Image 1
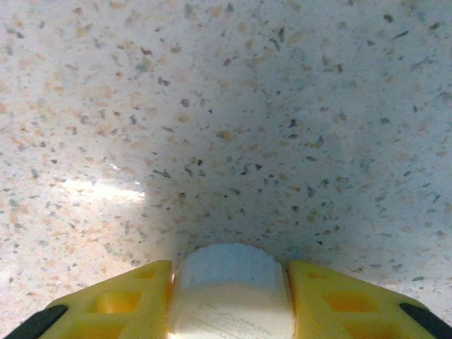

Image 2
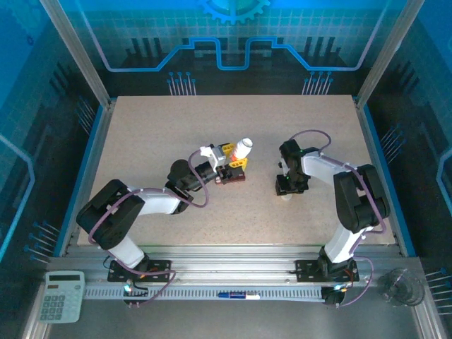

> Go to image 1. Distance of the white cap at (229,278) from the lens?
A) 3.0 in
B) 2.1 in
A) 3.0 in
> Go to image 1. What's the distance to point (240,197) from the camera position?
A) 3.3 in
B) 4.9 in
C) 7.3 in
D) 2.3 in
A) 3.3 in
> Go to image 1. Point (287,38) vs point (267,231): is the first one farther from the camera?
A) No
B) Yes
A) No
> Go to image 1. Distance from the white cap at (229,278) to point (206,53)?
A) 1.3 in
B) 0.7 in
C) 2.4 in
C) 2.4 in
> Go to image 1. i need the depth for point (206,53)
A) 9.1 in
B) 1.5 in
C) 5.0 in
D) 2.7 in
D) 2.7 in
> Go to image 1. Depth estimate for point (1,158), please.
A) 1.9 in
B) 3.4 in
B) 3.4 in
